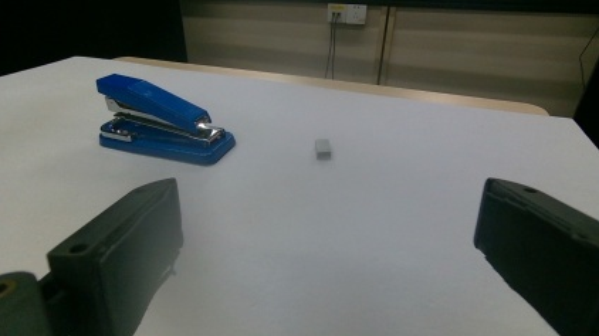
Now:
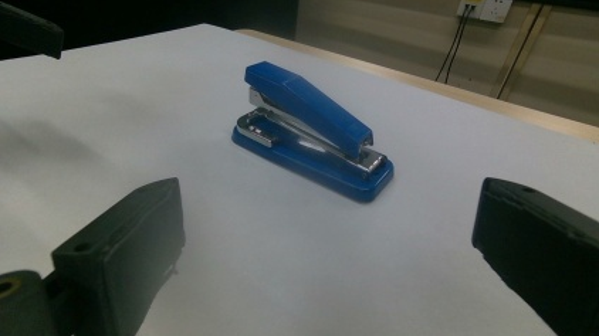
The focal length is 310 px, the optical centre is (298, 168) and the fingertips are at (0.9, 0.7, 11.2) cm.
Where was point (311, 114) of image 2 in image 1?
[155, 107]
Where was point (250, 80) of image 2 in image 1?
[103, 90]
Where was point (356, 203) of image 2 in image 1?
[202, 166]
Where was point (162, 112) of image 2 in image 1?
[29, 135]
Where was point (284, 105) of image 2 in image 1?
[135, 105]
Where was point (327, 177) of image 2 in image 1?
[176, 152]
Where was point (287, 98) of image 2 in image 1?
[134, 99]
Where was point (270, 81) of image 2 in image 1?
[118, 88]
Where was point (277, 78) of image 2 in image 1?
[123, 84]
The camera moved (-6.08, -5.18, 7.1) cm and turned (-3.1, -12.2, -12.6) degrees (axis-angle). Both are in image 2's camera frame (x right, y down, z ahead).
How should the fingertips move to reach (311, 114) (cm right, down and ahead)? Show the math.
In image 1: (155, 107)
Lens distortion: small
Corrected for the turn = (155, 107) rotated by (3.1, 12.2, 12.6) degrees = (244, 73)
Shift in x = 244 - 311 = -67 px
Pixels from centre = 244 - 298 = -54 px
Depth = (focal length * move right - pixels from centre * move ahead) / shift = (310 * (-6.08) - (-54) * 7.1) / (-67) = (-1884.8 - (-383.4)) / (-67) = -1501.4 / (-67) = 22.4 cm
Right of the camera = (x - centre x) * depth / focal length = (311 - 298) * 22.4 / 310 = 0.9 cm
Down from the camera = (y - centre y) * depth / focal length = (114 - 168) * 22.4 / 310 = -3.9 cm
From the fingertips = (right, down, depth) - fingertips = (0.9, -3.9, 22.4) - (0.9, 0.7, 11.2) = (0.0, -4.6, 11.2) cm
Between the fingers? no
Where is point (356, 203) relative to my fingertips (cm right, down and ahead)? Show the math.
In image 1: (202, 166)
Lens distortion: small
Corrected for the turn = (202, 166) rotated by (3.1, 12.2, 12.6) degrees = (275, 137)
Shift in x = 275 - 356 = -81 px
Pixels from centre = 275 - 298 = -23 px
Depth = (focal length * move right - pixels from centre * move ahead) / shift = (310 * (-6.08) - (-23) * 7.1) / (-81) = (-1884.8 - (-163.3)) / (-81) = -1721.5 / (-81) = 21.3 cm
Right of the camera = (x - centre x) * depth / focal length = (356 - 298) * 21.3 / 310 = 4.0 cm
Down from the camera = (y - centre y) * depth / focal length = (203 - 168) * 21.3 / 310 = 2.4 cm
From the fingertips = (right, down, depth) - fingertips = (4.0, 2.4, 21.3) - (0.9, 0.7, 11.2) = (3.1, 1.7, 10.1) cm
Between the fingers? no
